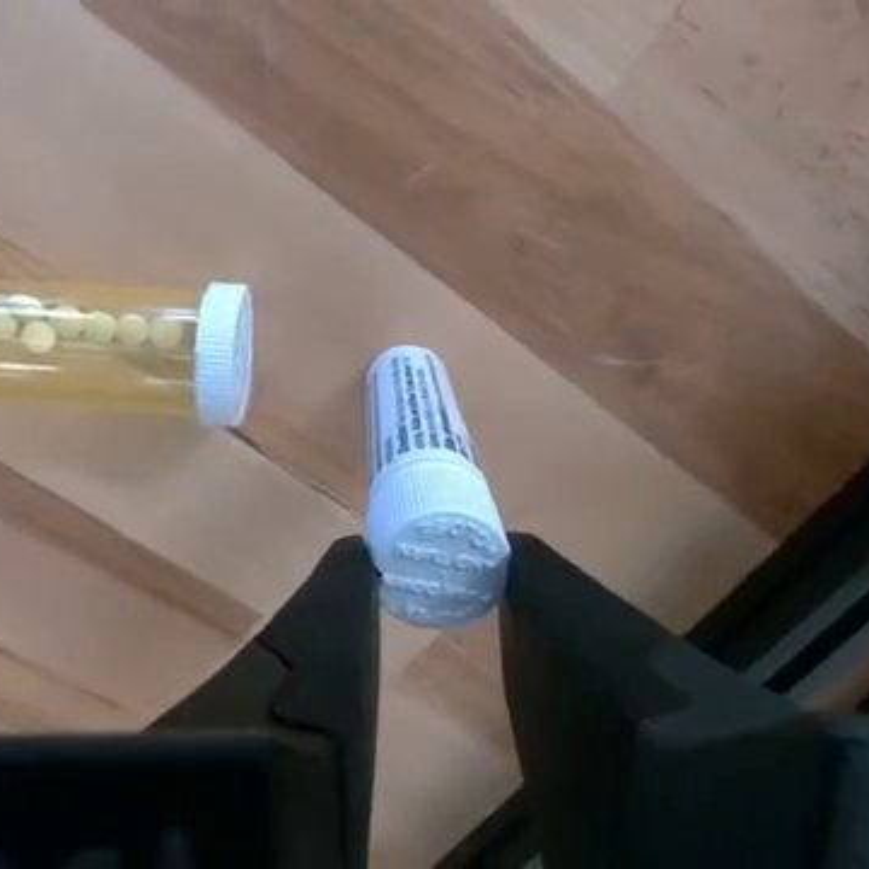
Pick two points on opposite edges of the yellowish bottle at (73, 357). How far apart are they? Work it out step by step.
True size ≈ 2.5 cm
Opposite edges: (72, 405), (75, 284)
Size in the image = √((75 - 72)² + (405 - 284)²) = 121 px
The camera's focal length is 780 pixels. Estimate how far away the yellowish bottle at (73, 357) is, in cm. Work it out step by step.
Depth = focal length × true size / size in the image = 780 × 2.5 / 121 = 16.1 cm
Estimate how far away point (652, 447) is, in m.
0.173
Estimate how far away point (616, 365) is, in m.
0.165
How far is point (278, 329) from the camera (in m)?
0.158
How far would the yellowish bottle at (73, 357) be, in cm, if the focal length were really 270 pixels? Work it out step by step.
Depth = focal length × true size / size in the image = 270 × 2.5 / 121 = 5.6 cm
